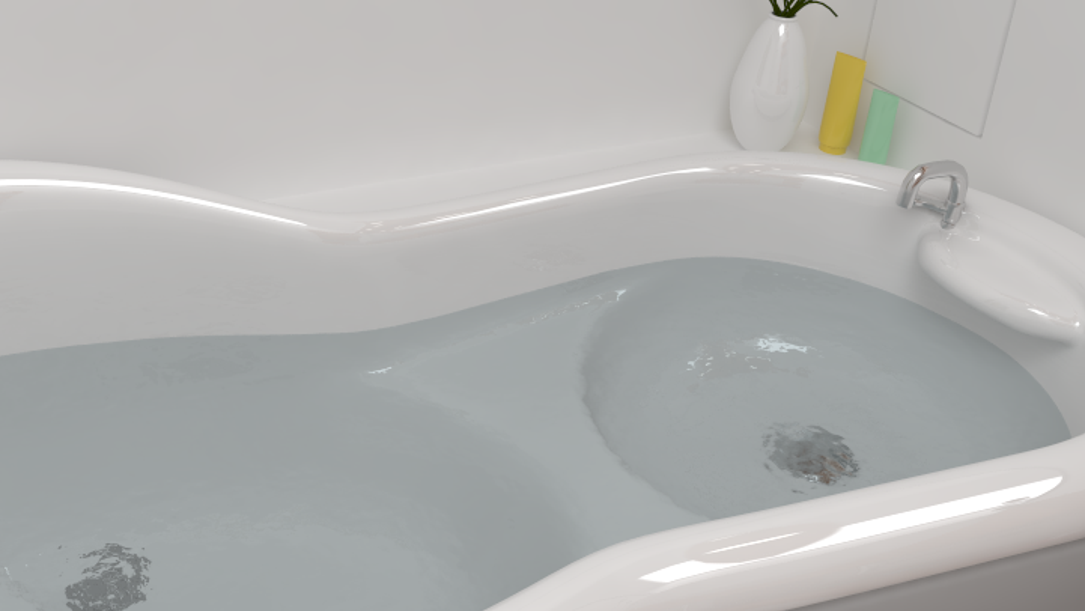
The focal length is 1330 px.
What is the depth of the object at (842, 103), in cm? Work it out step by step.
Endpoints: (852, 55), (832, 154)
Physical span ≈ 15.4 cm
Span in pixels = √((852 - 832)² + (154 - 55)²) = 101 px
Distance from the camera = focal length × physical span / span in pixels = 1330 × 15.4 / 101 = 202.8 cm
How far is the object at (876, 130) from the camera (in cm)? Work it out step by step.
Endpoints: (887, 91), (871, 162)
Physical span ≈ 10.7 cm
Span in pixels = √((887 - 871)² + (162 - 91)²) = 73 px
Distance from the camera = focal length × physical span / span in pixels = 1330 × 10.7 / 73 = 194.9 cm
